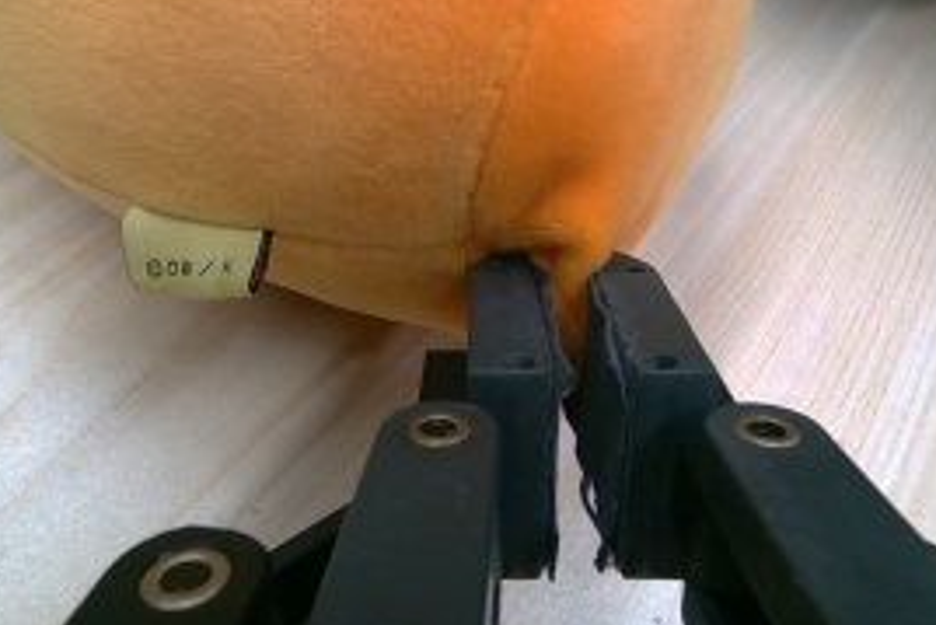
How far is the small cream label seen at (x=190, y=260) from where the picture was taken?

~8.7cm.

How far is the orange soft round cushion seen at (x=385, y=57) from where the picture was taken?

~8.6cm.

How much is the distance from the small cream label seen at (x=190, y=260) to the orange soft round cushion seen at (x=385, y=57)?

~3.2cm.

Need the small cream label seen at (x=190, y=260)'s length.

~1.6cm.

